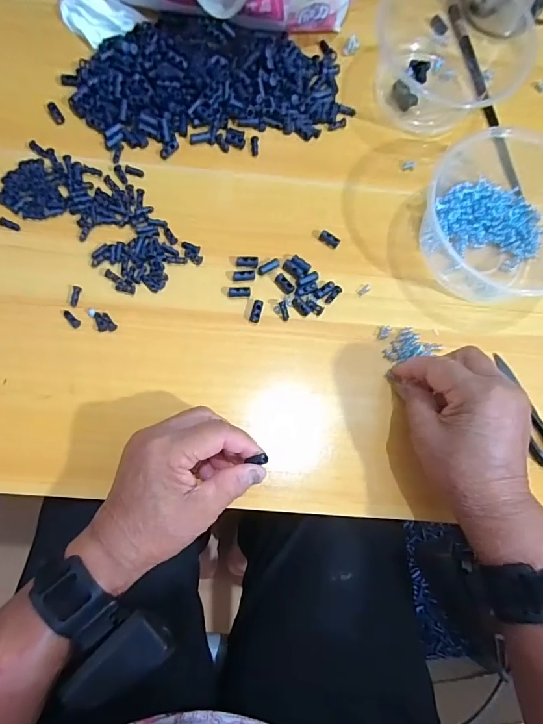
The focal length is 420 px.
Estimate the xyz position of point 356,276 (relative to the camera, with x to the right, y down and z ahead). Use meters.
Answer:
(0.071, -0.069, 0.398)

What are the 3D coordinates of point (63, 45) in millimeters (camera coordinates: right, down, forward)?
(-198, -289, 430)

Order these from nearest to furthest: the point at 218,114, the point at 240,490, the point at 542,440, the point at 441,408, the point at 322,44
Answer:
the point at 240,490 < the point at 441,408 < the point at 542,440 < the point at 218,114 < the point at 322,44

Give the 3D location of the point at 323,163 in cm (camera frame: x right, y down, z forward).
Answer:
(4.4, -17.6, 43.3)

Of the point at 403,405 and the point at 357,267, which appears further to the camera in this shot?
the point at 357,267

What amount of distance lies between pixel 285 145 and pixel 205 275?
15.0 centimetres

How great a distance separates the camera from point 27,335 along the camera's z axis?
1.096 feet

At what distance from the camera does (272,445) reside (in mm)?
345

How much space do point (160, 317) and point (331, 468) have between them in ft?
0.63

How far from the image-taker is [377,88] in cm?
46.5

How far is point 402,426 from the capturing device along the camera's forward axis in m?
0.35

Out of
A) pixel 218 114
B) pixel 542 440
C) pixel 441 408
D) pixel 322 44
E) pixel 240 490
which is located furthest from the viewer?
pixel 322 44

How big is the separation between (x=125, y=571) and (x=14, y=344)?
8.12 inches

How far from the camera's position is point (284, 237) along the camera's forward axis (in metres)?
0.40

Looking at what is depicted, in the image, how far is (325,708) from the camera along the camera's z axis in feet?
1.01

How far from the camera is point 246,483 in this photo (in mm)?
286

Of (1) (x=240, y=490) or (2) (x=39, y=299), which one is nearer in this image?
(1) (x=240, y=490)

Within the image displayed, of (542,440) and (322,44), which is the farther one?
(322,44)

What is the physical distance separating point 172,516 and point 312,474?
0.13 meters

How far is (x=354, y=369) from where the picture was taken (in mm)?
374

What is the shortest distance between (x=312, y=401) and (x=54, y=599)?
0.781 feet

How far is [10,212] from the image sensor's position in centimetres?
36.9

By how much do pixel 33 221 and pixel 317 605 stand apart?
16.41 inches
